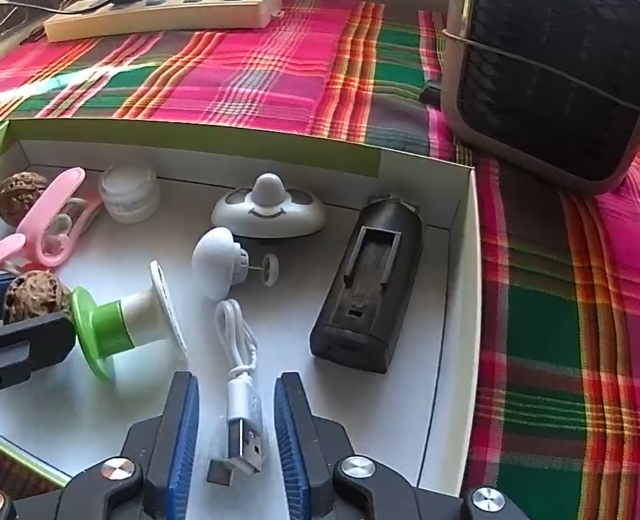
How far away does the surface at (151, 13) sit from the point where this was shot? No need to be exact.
~337 mm
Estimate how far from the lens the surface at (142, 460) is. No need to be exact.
~76 mm
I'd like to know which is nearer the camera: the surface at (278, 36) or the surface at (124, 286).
The surface at (124, 286)
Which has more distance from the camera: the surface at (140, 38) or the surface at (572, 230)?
The surface at (140, 38)
